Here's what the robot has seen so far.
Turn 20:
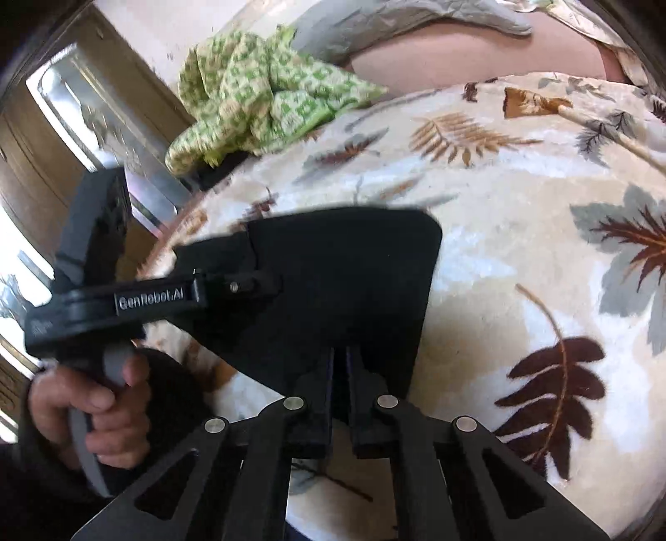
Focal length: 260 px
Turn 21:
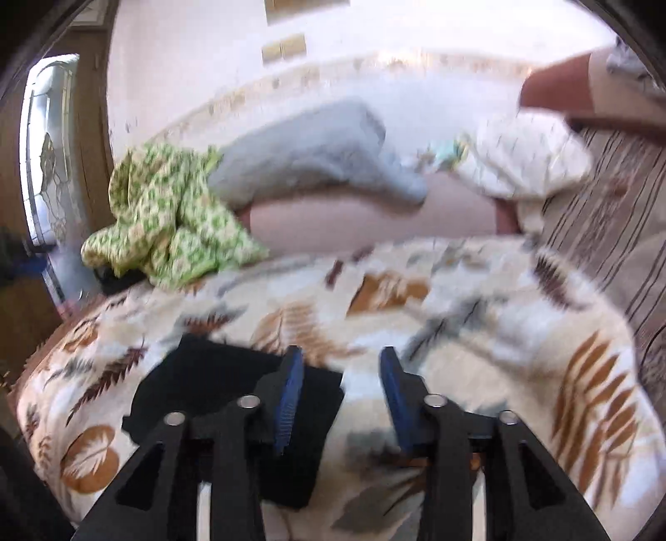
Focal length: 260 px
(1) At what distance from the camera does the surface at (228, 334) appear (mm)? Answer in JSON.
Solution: {"result_mm": 353}
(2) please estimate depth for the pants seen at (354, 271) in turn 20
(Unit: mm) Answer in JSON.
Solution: {"result_mm": 164}
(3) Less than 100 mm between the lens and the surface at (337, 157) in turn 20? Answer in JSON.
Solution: {"result": false}
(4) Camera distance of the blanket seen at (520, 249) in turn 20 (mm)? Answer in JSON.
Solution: {"result_mm": 131}
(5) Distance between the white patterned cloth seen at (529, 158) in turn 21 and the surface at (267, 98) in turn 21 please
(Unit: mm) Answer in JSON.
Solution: {"result_mm": 845}
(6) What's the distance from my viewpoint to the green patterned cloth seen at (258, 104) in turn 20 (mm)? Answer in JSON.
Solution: {"result_mm": 465}
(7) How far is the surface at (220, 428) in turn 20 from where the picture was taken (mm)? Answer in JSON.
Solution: {"result_mm": 60}
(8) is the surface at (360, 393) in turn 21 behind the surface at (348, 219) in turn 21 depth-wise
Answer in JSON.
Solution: {"result": false}
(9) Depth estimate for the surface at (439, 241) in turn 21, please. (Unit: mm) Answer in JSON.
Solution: {"result_mm": 525}
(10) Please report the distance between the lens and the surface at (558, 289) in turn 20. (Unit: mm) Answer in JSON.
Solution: {"result_mm": 104}
